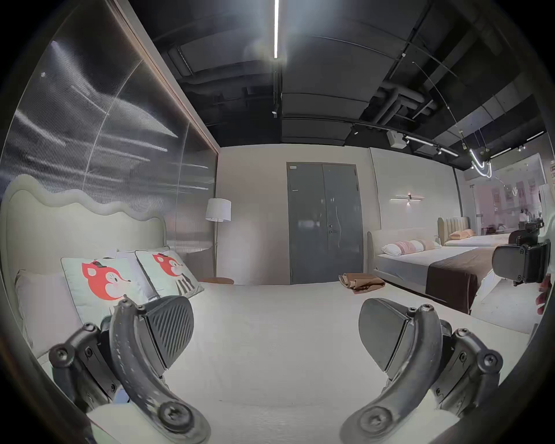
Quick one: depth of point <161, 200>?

I'd say 141.4 cm.

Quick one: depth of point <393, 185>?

I'd say 297.9 cm.

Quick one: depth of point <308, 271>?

I'd say 285.7 cm.

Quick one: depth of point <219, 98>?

I'd say 263.4 cm.

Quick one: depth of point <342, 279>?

I'd say 123.7 cm.

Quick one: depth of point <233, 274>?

I'd say 280.0 cm.

